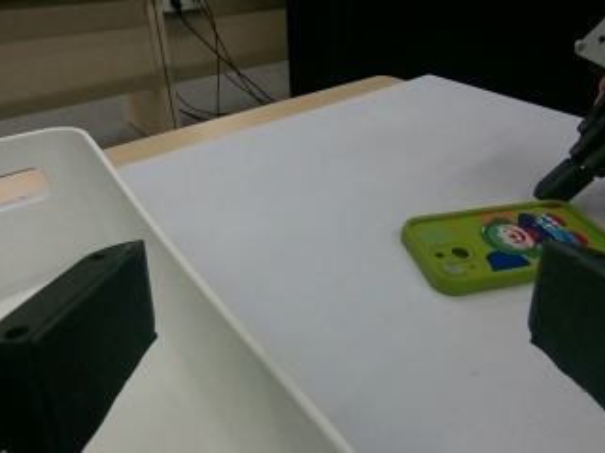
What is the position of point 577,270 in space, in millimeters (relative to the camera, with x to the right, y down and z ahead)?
(54, 9, 79)

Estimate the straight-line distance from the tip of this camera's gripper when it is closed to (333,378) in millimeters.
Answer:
136

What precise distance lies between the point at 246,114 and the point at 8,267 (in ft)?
1.26

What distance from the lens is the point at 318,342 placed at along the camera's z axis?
246 millimetres

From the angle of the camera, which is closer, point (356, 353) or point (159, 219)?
point (356, 353)

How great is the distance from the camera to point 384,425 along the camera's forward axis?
0.20 m

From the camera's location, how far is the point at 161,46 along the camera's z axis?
5.176 ft

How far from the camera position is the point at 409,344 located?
24.6 cm

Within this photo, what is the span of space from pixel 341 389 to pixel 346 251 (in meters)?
0.12

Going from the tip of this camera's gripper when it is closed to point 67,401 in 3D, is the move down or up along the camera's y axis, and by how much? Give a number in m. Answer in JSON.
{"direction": "down", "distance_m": 0.020}

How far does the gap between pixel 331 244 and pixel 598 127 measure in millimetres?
235

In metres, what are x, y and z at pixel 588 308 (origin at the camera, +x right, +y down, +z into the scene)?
(0.055, 0.016, 0.077)

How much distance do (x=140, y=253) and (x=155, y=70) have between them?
5.748 feet

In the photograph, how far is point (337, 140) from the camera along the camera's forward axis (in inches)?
19.30

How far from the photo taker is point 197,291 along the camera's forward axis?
0.495 feet

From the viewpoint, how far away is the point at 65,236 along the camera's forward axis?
0.28 m

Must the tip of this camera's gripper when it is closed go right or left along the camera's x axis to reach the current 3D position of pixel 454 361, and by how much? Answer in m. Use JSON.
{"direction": "right", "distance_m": 0.078}

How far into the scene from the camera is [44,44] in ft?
4.54

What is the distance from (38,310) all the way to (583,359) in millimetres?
99

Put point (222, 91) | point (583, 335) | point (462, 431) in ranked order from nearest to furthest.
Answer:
point (583, 335) → point (462, 431) → point (222, 91)

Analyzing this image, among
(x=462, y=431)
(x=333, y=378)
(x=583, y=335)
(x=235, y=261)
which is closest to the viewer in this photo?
(x=583, y=335)

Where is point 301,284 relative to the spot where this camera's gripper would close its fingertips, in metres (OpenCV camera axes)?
(-0.011, 0.033, 0.174)

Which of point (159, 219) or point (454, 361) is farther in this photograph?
point (159, 219)

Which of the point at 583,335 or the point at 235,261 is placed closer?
the point at 583,335

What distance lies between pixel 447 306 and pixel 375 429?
10.4 cm

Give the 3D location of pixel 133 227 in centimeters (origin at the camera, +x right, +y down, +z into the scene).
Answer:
(-8.4, 0.0, 20.5)

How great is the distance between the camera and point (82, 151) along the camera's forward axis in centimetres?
25.1
